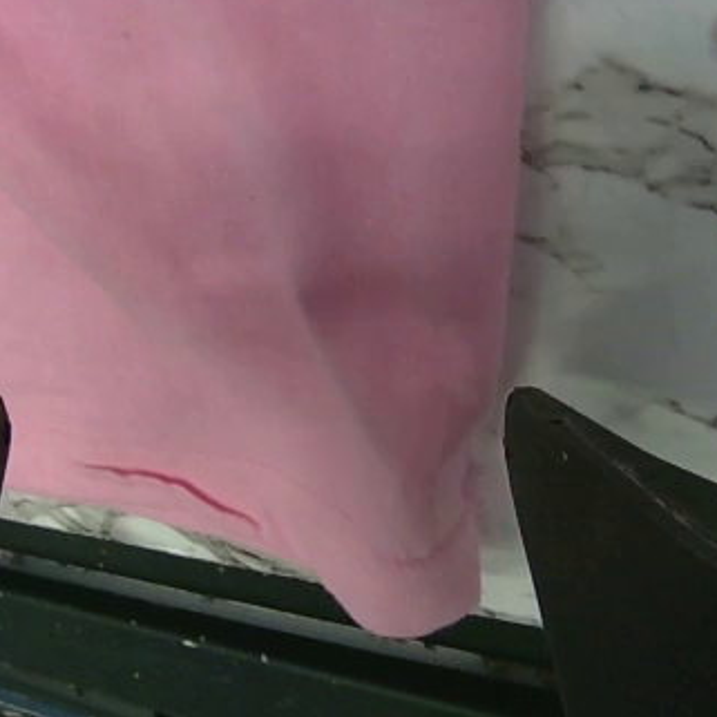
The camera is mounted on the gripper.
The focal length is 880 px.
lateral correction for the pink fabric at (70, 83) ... Left.
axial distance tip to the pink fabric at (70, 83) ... 6.3 centimetres.
